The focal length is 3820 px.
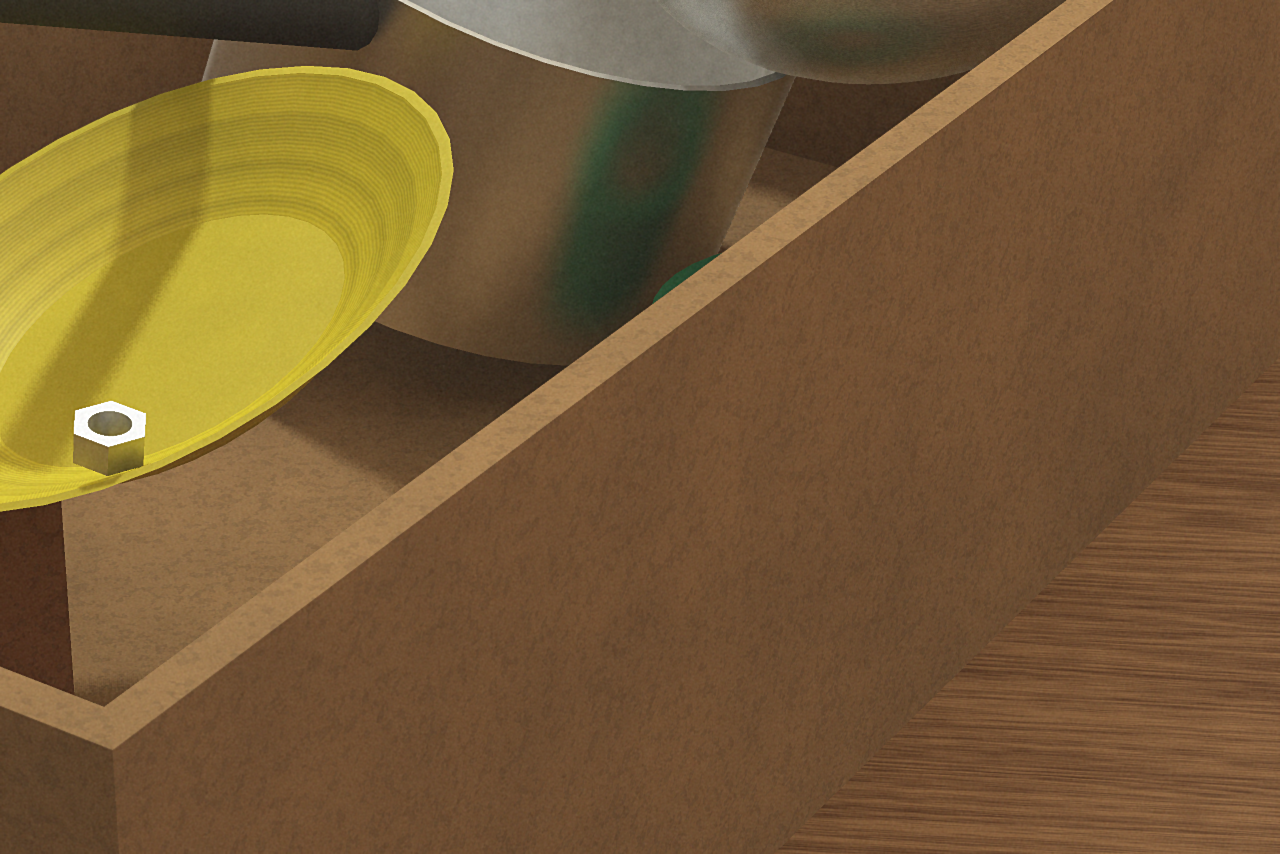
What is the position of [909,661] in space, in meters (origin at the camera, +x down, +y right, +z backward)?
(0.060, 0.069, -0.981)

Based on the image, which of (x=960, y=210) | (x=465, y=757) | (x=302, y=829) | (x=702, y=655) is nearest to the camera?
(x=302, y=829)

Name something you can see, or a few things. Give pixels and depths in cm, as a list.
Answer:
- plate (204, 261): 96.5 cm

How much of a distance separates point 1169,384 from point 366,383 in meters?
0.238

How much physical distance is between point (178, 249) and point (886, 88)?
1.140 feet

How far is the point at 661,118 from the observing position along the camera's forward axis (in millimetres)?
1081

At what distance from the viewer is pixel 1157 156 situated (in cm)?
103.4

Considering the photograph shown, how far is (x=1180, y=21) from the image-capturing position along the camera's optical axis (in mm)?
1021

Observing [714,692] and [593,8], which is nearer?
[714,692]

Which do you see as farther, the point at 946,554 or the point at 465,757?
the point at 946,554

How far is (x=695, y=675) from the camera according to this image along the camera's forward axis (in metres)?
0.873

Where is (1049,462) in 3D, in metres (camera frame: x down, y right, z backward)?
(0.010, 0.110, -1.027)

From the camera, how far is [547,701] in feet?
2.668

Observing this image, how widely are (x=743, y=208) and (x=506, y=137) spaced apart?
189 mm

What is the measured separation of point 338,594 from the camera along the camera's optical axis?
72.7cm

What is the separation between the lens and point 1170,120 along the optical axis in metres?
1.035

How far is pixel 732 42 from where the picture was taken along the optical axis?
107.8 centimetres

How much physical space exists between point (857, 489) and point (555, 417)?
0.158m
